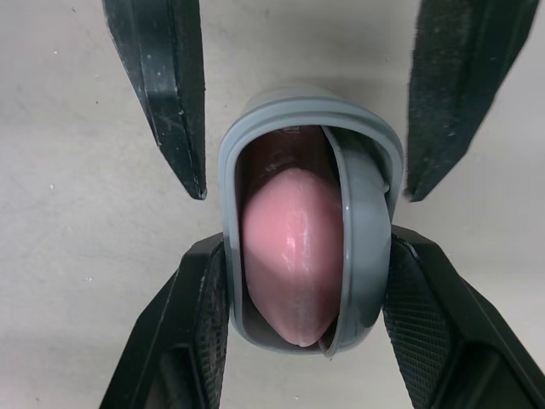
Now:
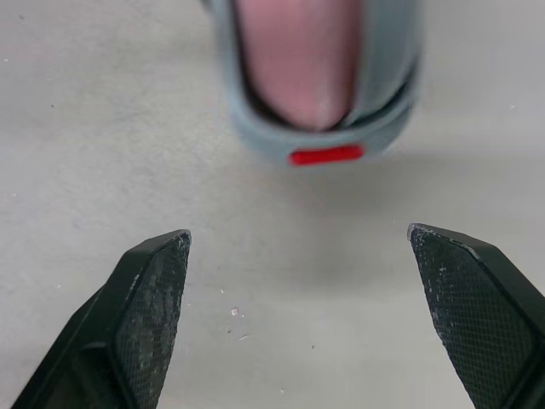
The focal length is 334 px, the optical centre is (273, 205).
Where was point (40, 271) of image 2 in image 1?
[72, 264]
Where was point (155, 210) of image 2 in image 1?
[190, 214]
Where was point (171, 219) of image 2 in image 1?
[205, 224]
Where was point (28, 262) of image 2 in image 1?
[61, 254]
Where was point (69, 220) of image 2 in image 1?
[104, 217]
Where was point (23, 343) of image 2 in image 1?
[51, 332]
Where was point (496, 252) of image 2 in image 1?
on the gripper
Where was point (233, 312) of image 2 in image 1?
hidden
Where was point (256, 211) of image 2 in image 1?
hidden
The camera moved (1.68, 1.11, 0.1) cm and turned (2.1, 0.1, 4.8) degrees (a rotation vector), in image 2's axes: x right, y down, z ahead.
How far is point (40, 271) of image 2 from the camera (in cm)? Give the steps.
Same point in image 1: (72, 264)
Lens distortion: small
Without the rotation = (72, 264) rotated by (-2.1, -0.1, -4.8) degrees = (76, 294)
Shift in x = 76 − 40 = 36 px
Pixels from centre = 76 − 273 = -197 px
Depth = (focal length × move right − pixels from centre × move ahead) / shift = (334 × 1.68 − (-197) × 0.1) / 36 = (561.12 − (-19.7)) / 36 = 580.82 / 36 = 16.1 cm
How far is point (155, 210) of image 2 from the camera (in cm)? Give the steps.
Same point in image 1: (190, 214)
Lens distortion: small
Without the rotation = (190, 214) rotated by (-2.1, -0.1, -4.8) degrees = (191, 233)
Shift in x = 191 − 155 = 36 px
Pixels from centre = 191 − 273 = -82 px
Depth = (focal length × move right − pixels from centre × move ahead) / shift = (334 × 1.68 − (-82) × 0.1) / 36 = (561.12 − (-8.2)) / 36 = 569.32 / 36 = 15.8 cm
